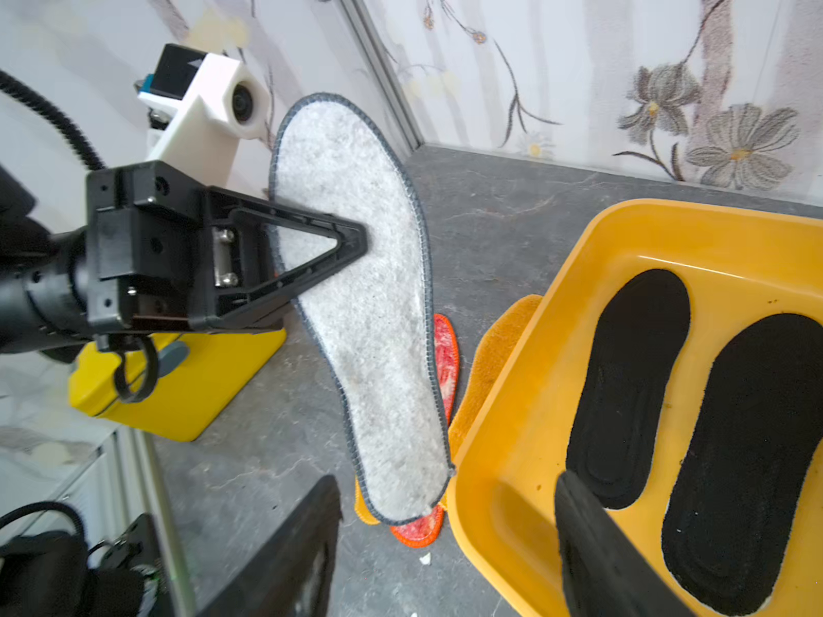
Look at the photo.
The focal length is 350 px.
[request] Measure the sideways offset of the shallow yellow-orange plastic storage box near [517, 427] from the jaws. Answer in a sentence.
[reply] For the fingers to line up with the shallow yellow-orange plastic storage box near [517, 427], the hand should shift 7.1 centimetres right.
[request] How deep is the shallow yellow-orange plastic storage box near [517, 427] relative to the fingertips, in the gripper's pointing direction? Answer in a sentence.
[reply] Looking down the gripper's axis, the fingertips are behind the shallow yellow-orange plastic storage box near [517, 427] by 18.2 centimetres.
